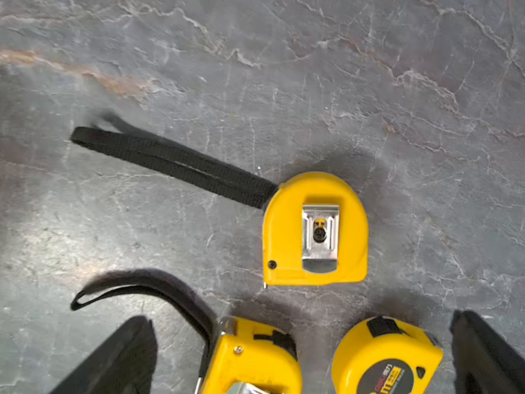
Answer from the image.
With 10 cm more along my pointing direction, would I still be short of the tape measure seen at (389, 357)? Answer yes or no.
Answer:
No.
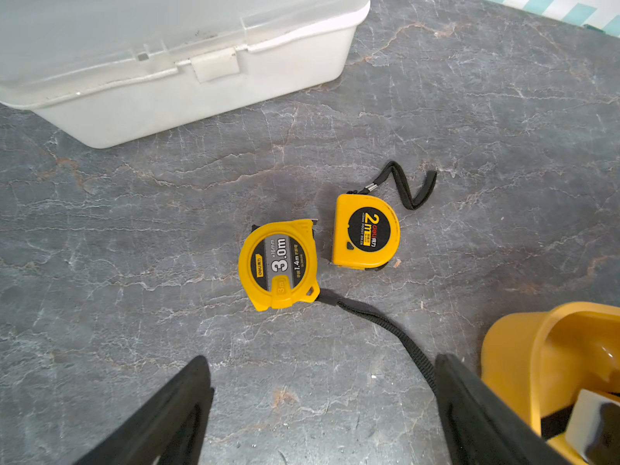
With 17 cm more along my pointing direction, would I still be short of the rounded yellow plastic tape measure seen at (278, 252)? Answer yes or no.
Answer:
No.
